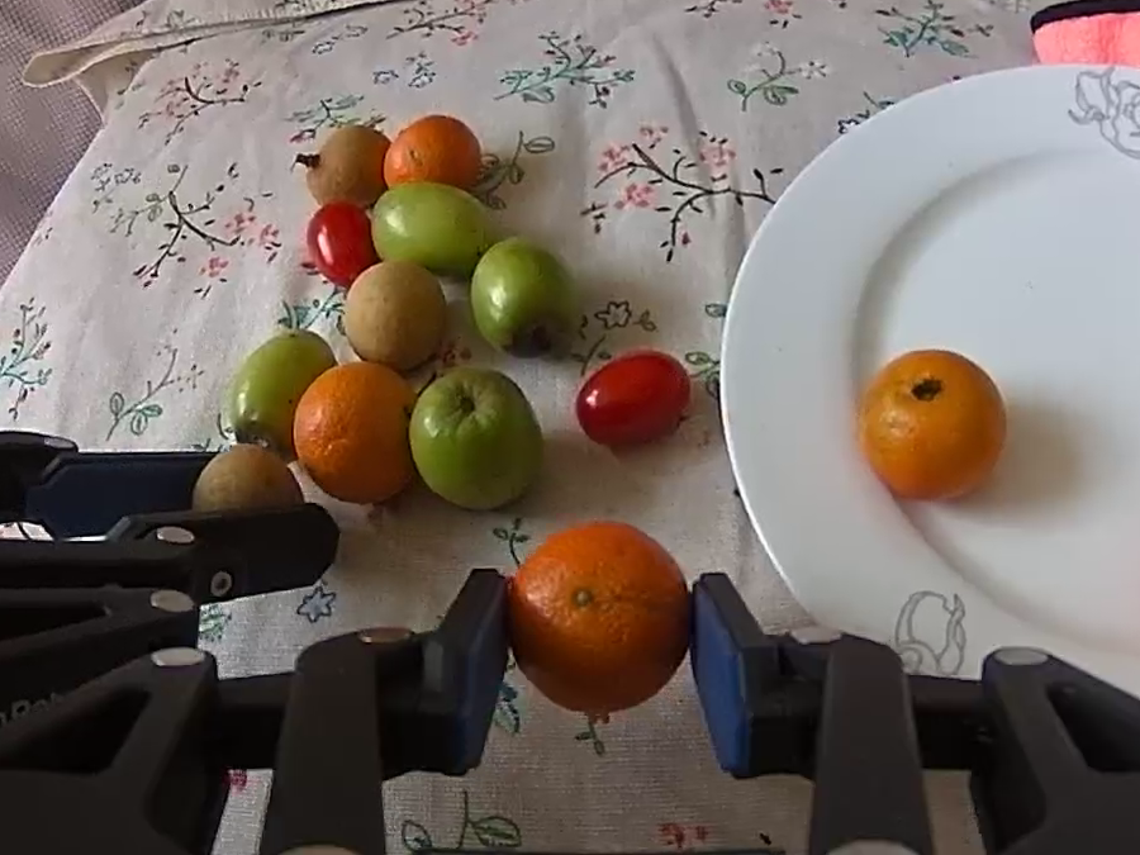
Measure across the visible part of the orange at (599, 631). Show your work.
Actual size ≈ 3.0 cm
Endpoints: (599, 522), (599, 718)
Apparent size = 718 - 522 = 196 px
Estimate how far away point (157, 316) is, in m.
0.288
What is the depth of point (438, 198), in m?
0.257
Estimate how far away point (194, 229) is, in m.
0.312
